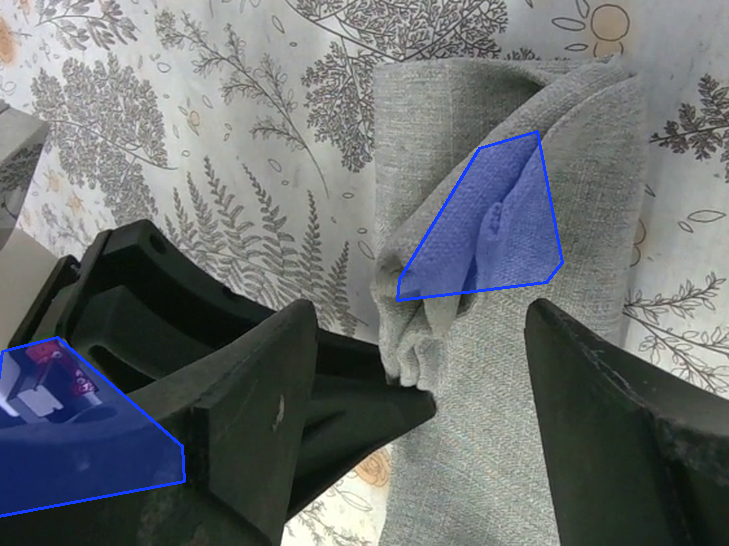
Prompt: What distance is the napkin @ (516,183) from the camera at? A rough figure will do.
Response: 147 mm

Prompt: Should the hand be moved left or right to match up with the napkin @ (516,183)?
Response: Right

